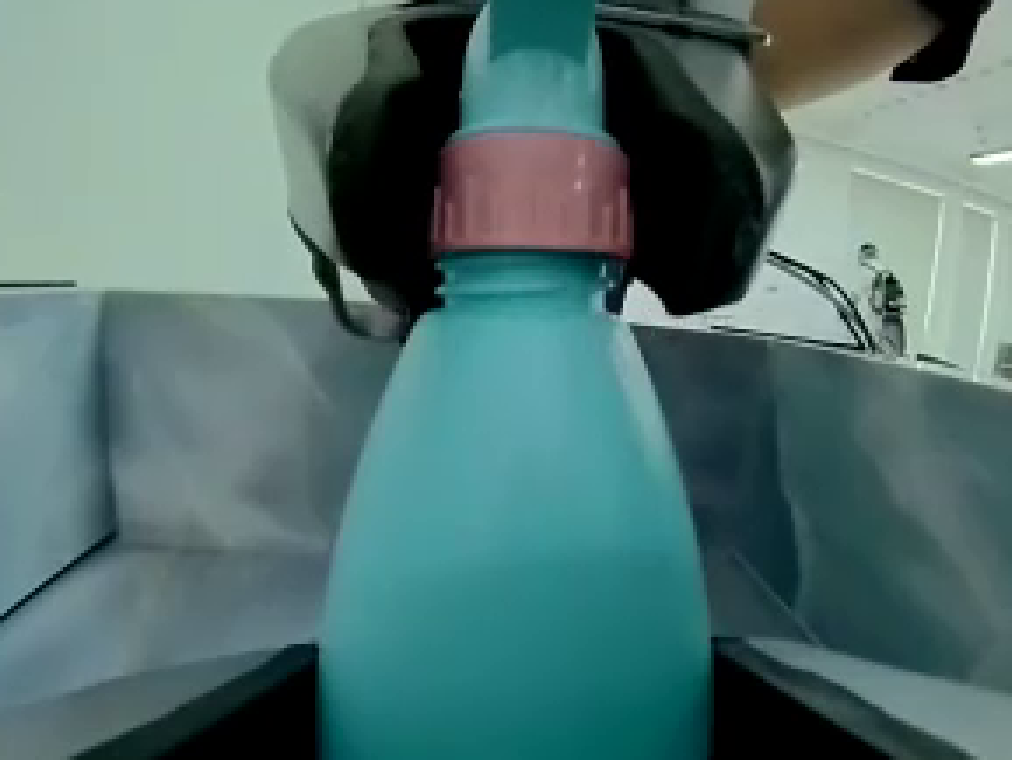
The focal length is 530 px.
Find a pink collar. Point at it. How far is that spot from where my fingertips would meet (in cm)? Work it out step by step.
Where the fingertips would meet: pixel (550, 630), depth ≈ 11.0 cm
Pink collar: pixel (534, 197), depth ≈ 6.6 cm
Ahead = object depth - fingertip depth = 6.6 - 11.0 = -4.4 cm
Right of the fingertips ≈ -0.5 cm
Down from the fingertips ≈ -7.8 cm
Total distance = sqrt(ahead^2 + right^2 + down^2) = sqrt((-4.4)^2 + (-0.5)^2 + (-7.8)^2) = 9.0 cm
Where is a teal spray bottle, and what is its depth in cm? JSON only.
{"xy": [513, 653], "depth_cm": 6.1}
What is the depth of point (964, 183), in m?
3.40
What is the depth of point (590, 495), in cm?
6.5
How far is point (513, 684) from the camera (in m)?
0.06
